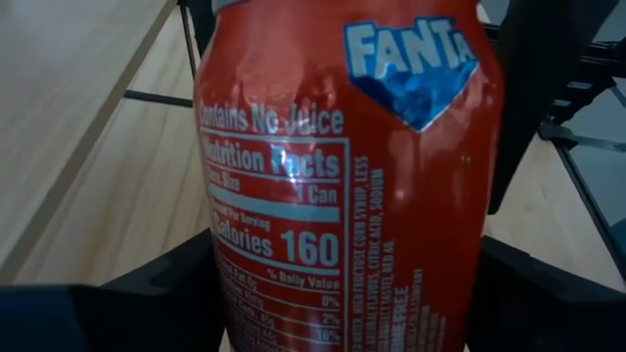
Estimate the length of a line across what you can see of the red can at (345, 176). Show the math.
True span ≈ 5.8 cm
Endpoints: (205, 176), (491, 176)
Span in the image = 491 - 205 = 286 px
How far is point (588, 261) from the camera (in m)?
0.359
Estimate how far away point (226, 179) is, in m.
0.061
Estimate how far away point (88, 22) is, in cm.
22.9
